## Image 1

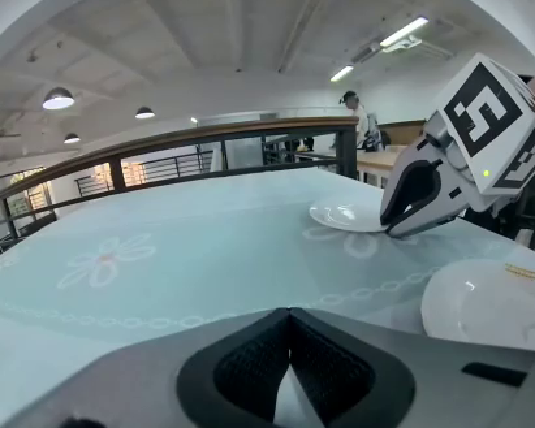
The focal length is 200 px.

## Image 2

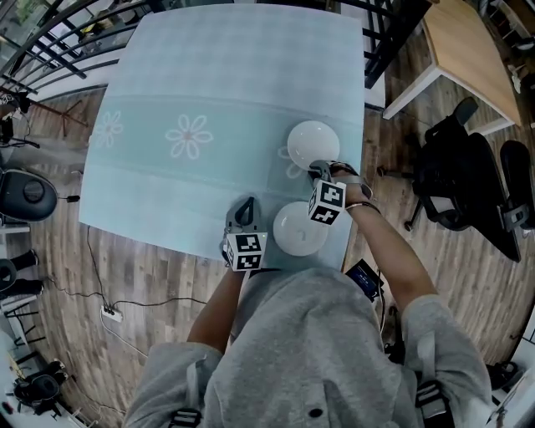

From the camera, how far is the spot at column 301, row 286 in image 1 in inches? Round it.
6 inches
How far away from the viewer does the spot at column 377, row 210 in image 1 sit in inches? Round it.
11 inches
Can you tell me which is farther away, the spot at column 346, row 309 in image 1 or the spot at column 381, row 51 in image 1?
the spot at column 381, row 51 in image 1
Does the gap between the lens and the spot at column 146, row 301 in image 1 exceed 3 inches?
yes
